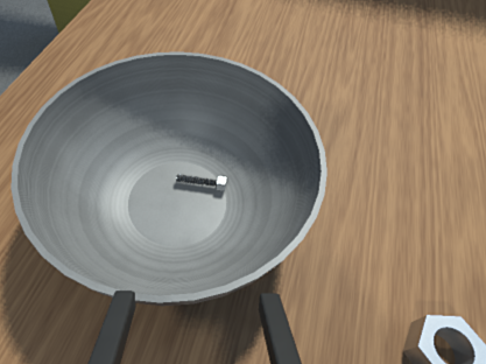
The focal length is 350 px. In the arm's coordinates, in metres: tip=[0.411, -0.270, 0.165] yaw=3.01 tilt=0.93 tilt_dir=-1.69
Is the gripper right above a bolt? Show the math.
Bolt: pixel (203, 181)
Spot straight below the gripper: (198, 334)
Offset right in the picture: about 0.001 m
Offset up in the picture: about 0.098 m
Picture right, in the arm's axes = (cos(yaw), sin(yaw)) = (cos(3.01), sin(3.01)) = (-0.991, 0.131)
Picture up, in the arm's axes = (-sin(yaw), cos(yaw)) = (-0.131, -0.991)
Move = offset right * picture right + offset up * picture up = 0.001 * (-0.991, 0.131) + 0.098 * (-0.131, -0.991) = (-0.014, -0.097) m
Target = tip + move = (0.411, -0.270) + (-0.014, -0.097) = (0.397, -0.367) m
Length of the move = sqrt((-0.014)^2 + (-0.097)^2) = 0.098 m
Lined up (within 0.02 m)? 0.098 >= 0.02, so no
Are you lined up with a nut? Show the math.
Nut: pixel (459, 344)
Spot straight below the gripper: (198, 334)
Offset right in the picture: about 0.144 m
Offset up in the picture: about -0.004 m
Picture right, in the arm's axes = (cos(yaw), sin(yaw)) = (cos(3.01), sin(3.01)) = (-0.991, 0.131)
Picture up, in the arm's axes = (-sin(yaw), cos(yaw)) = (-0.131, -0.991)
Move = offset right * picture right + offset up * picture up = 0.144 * (-0.991, 0.131) + (-0.004) * (-0.131, -0.991) = (-0.142, 0.023) m
Target = tip + move = (0.411, -0.270) + (-0.142, 0.023) = (0.269, -0.247) m
Length of the move = sqrt((-0.142)^2 + 0.023^2) = 0.144 m
Lined up (within 0.02 m)? 0.144 >= 0.02, so no
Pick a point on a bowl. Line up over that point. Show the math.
Bowl: pixel (133, 160)
Spot straight below the gripper: (198, 334)
Offset right in the picture: about -0.051 m
Offset up in the picture: about 0.118 m
Picture right, in the arm's axes = (cos(yaw), sin(yaw)) = (cos(3.01), sin(3.01)) = (-0.991, 0.131)
Picture up, in the arm's axes = (-sin(yaw), cos(yaw)) = (-0.131, -0.991)
Move = offset right * picture right + offset up * picture up = -0.051 * (-0.991, 0.131) + 0.118 * (-0.131, -0.991) = (0.035, -0.124) m
Target = tip + move = (0.411, -0.270) + (0.035, -0.124) = (0.446, -0.394) m
Length of the move = sqrt(0.035^2 + (-0.124)^2) = 0.129 m
Already lined up (within 0.02 m)? 0.129 >= 0.02, so no
